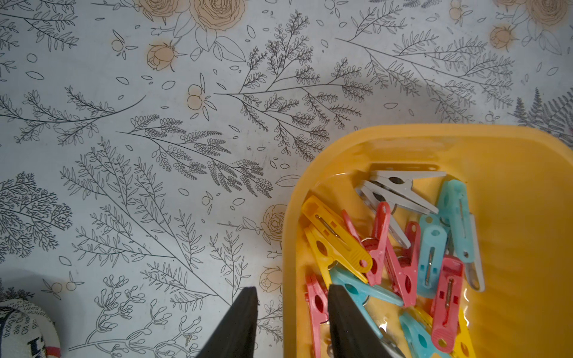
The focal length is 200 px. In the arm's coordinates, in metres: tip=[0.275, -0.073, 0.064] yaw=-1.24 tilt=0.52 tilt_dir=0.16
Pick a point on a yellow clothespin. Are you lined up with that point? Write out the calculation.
Yellow clothespin: at (462, 342)
Spot straight below the gripper: (290, 294)
Error right in the image ≈ 0.132 m
Error up in the image ≈ -0.059 m
Image right, in the arm's axes = (cos(yaw), sin(yaw)) = (cos(-1.24), sin(-1.24)) = (0.325, -0.946)
Image up, in the arm's axes = (-sin(yaw), cos(yaw)) = (0.946, 0.325)
Move = error right × image right + error up × image up = 0.132 × (0.325, -0.946) + (-0.059) × (0.946, 0.325) = (-0.013, -0.144) m
Goal = tip + move = (0.275, -0.073) + (-0.013, -0.144) = (0.262, -0.217) m
Length of the move = √((-0.013)² + (-0.144)²) = 0.145 m
Lined up (within 0.02 m)? 0.145 ≥ 0.02, so no
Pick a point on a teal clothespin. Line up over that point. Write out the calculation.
Teal clothespin: at (359, 290)
Spot straight below the gripper: (290, 294)
Error right in the image ≈ 0.053 m
Error up in the image ≈ -0.020 m
Image right, in the arm's axes = (cos(yaw), sin(yaw)) = (cos(-1.24), sin(-1.24)) = (0.325, -0.946)
Image up, in the arm's axes = (-sin(yaw), cos(yaw)) = (0.946, 0.325)
Move = error right × image right + error up × image up = 0.053 × (0.325, -0.946) + (-0.020) × (0.946, 0.325) = (-0.002, -0.057) m
Goal = tip + move = (0.275, -0.073) + (-0.002, -0.057) = (0.273, -0.130) m
Length of the move = √((-0.002)² + (-0.057)²) = 0.057 m
Lined up to begin with (within 0.02 m)? 0.057 ≥ 0.02, so no
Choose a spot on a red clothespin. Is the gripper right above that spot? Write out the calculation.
Red clothespin: at (403, 269)
Spot straight below the gripper: (290, 294)
Error right in the image ≈ 0.084 m
Error up in the image ≈ -0.007 m (as if seen from straight overhead; perspective puts the point's pixel above the landing spot)
Image right, in the arm's axes = (cos(yaw), sin(yaw)) = (cos(-1.24), sin(-1.24)) = (0.325, -0.946)
Image up, in the arm's axes = (-sin(yaw), cos(yaw)) = (0.946, 0.325)
Move = error right × image right + error up × image up = 0.084 × (0.325, -0.946) + (-0.007) × (0.946, 0.325) = (0.021, -0.082) m
Goal = tip + move = (0.275, -0.073) + (0.021, -0.082) = (0.296, -0.155) m
Length of the move = √(0.021² + (-0.082)²) = 0.085 m
Lined up (within 0.02 m)? 0.085 ≥ 0.02, so no
